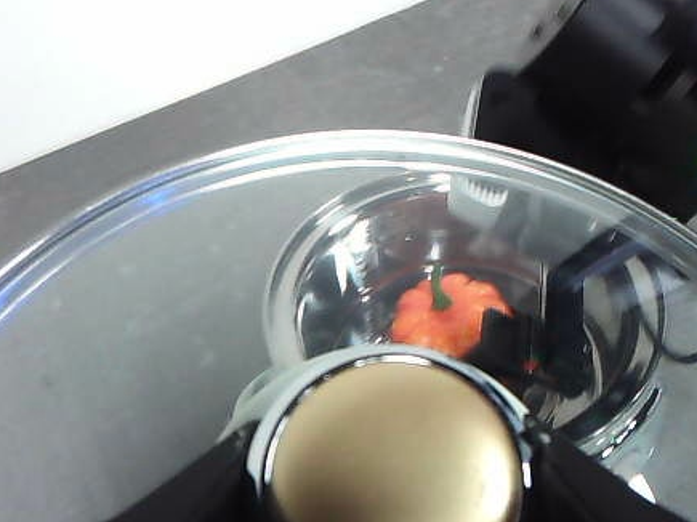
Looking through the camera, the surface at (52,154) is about 31.5 in away.
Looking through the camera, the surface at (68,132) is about 30.7 in away.
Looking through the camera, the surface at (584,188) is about 8.0 in away.
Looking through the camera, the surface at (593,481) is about 3.9 in away.
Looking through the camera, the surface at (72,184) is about 30.2 in away.
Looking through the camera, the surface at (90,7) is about 28.2 in away.
